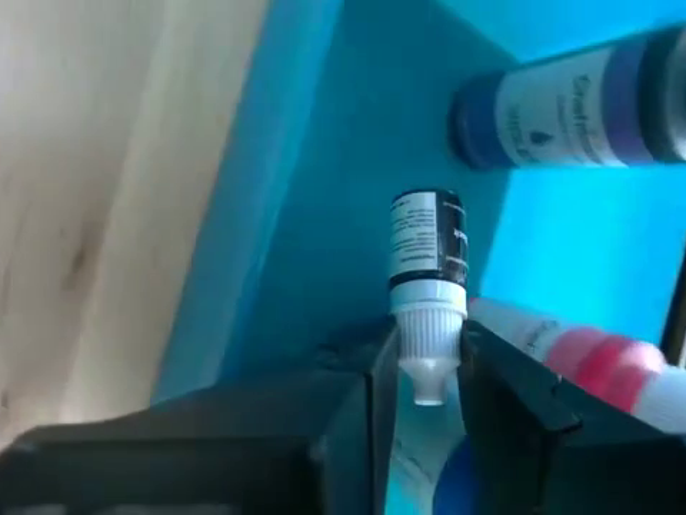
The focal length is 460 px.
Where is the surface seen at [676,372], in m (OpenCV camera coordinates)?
(0.078, 0.027, 0.101)

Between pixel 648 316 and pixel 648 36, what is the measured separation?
0.185 metres

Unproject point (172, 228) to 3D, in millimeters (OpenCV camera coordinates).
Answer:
(-44, -8, 125)

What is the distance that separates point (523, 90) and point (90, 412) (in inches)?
5.70

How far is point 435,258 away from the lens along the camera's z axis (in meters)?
0.102

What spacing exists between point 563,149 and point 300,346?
0.097m

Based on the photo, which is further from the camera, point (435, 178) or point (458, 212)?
point (435, 178)

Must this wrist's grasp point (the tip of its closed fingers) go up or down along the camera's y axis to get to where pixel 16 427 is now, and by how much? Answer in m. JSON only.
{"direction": "down", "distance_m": 0.020}

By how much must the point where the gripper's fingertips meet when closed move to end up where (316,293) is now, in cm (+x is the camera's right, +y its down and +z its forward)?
(-2.9, -0.8, 3.9)

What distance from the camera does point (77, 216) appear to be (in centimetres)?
11.5

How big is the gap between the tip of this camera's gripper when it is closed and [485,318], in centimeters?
4.2

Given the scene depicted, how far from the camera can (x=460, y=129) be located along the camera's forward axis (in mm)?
158

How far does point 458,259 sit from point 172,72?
0.084 metres

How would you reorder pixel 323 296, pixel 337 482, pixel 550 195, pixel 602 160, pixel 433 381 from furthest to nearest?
pixel 550 195, pixel 323 296, pixel 602 160, pixel 433 381, pixel 337 482

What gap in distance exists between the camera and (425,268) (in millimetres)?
101

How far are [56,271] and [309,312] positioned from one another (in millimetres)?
66

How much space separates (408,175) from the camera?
0.517ft

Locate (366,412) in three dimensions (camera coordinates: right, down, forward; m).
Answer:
(0.003, 0.022, 0.064)

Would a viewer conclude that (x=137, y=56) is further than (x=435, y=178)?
No

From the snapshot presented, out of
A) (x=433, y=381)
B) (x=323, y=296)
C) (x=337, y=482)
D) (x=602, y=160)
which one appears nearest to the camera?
(x=337, y=482)

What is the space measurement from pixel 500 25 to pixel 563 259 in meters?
0.103

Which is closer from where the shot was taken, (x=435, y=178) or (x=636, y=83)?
(x=636, y=83)

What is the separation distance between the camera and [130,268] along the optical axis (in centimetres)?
12.1

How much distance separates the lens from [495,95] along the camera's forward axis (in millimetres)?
143

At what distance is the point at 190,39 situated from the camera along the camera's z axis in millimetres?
121

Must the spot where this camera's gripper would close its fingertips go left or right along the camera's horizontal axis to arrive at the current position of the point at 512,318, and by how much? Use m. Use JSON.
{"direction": "right", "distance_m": 0.030}

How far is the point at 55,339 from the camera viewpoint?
0.116 m
